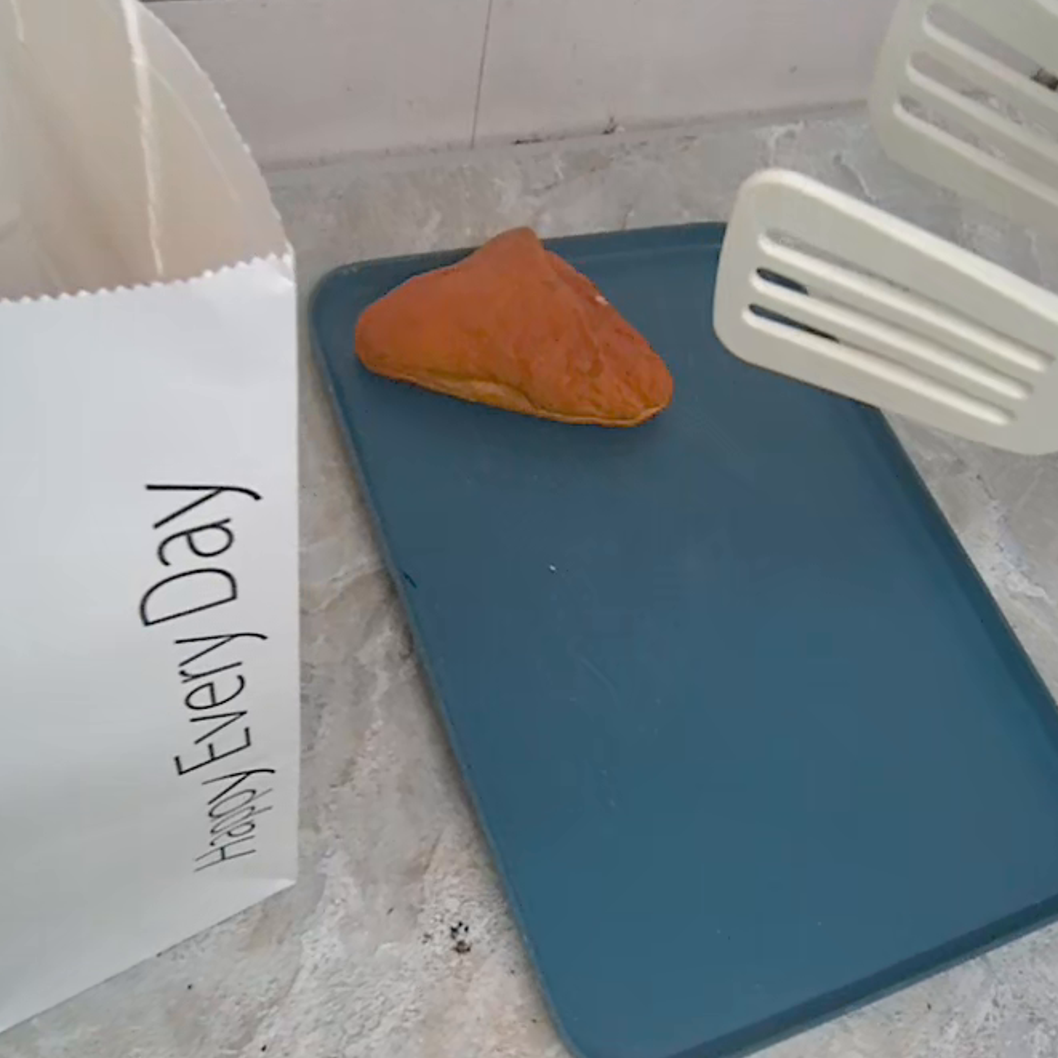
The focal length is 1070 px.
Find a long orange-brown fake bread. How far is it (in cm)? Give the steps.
Pixel: (490, 330)
Edge pixels: (399, 286), (661, 361)
Size in pixels = √((661 - 399)² + (361 - 286)²) = 273 px
True size ≈ 12.5 cm
Depth = focal length · true size / size in pixels = 1070 · 12.5 / 273 = 49.0 cm
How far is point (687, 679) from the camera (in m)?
0.464
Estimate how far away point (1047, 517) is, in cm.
56.5
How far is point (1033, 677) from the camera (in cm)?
49.4
